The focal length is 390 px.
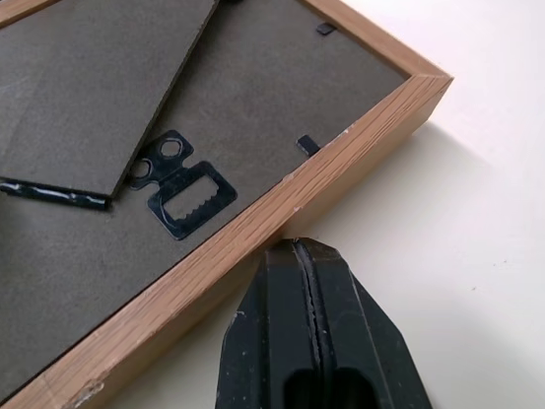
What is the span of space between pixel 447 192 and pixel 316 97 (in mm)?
52

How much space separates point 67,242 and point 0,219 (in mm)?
19

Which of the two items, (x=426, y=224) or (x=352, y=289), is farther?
(x=426, y=224)

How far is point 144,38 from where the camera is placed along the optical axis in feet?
0.393

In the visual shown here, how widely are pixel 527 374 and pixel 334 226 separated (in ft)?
0.201

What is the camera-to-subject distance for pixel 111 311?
0.084 meters

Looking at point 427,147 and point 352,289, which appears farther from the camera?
point 427,147

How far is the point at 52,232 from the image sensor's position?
92 millimetres

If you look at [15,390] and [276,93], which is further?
[276,93]

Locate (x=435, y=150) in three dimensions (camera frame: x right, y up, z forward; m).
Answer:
(0.054, 0.018, 0.133)

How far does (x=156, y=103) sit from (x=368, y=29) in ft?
0.254

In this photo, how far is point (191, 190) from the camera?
0.100m

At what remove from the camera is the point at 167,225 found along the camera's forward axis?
9.5cm

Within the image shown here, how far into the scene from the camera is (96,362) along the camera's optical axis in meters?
0.073

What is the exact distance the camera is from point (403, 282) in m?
0.110

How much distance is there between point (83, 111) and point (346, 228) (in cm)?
8.2

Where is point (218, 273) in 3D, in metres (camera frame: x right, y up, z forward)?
(-0.012, -0.015, 0.084)

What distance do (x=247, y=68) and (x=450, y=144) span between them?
0.239ft

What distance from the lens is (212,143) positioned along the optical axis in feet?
0.354

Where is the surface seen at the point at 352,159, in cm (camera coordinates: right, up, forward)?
(2.0, 1.2, 10.1)

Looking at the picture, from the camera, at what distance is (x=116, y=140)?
0.103 metres
